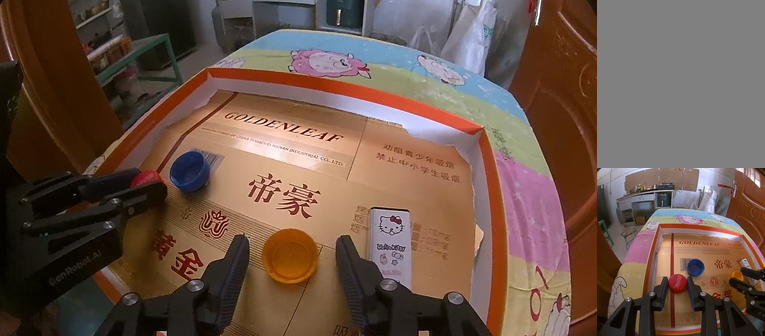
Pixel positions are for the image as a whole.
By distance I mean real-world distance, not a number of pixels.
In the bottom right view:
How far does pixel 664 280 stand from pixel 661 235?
13.9cm

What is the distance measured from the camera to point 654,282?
0.395 ft

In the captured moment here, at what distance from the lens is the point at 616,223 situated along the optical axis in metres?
1.68

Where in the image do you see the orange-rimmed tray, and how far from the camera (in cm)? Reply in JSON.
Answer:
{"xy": [653, 250], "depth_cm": 14.5}

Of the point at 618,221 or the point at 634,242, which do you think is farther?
the point at 618,221

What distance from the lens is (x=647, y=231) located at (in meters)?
0.23

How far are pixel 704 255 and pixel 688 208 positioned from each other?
183.1 cm

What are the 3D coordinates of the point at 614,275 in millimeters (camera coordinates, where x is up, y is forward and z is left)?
(-44, 115, 135)

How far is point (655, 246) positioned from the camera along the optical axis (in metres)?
0.16

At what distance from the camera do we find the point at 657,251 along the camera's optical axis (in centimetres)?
16.5

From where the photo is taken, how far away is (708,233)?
0.744 ft

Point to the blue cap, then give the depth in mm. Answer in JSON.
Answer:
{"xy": [696, 267], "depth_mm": 138}

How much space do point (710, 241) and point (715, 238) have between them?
2.8 centimetres

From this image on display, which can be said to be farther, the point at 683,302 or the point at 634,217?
the point at 634,217

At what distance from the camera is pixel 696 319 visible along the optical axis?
8.6 centimetres

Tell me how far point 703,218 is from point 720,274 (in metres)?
0.29

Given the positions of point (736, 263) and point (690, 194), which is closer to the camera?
point (736, 263)

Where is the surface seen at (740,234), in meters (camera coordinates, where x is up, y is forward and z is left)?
(0.069, 0.230, -0.223)

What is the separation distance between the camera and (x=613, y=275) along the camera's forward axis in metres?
0.11

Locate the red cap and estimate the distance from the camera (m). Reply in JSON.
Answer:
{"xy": [677, 283], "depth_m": 0.110}
